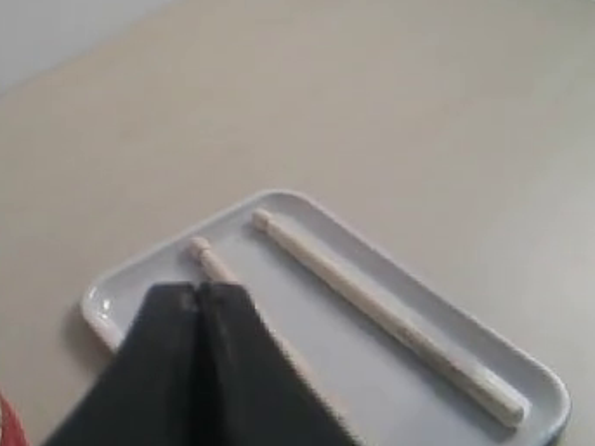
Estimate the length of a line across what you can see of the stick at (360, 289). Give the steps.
True span ~ 20.5 cm
Edges: (259, 209), (522, 418)
Apparent span = sqrt((522 - 259)**2 + (418 - 209)**2) = 336 px
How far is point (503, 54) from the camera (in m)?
0.746
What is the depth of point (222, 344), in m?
0.096
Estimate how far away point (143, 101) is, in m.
0.711
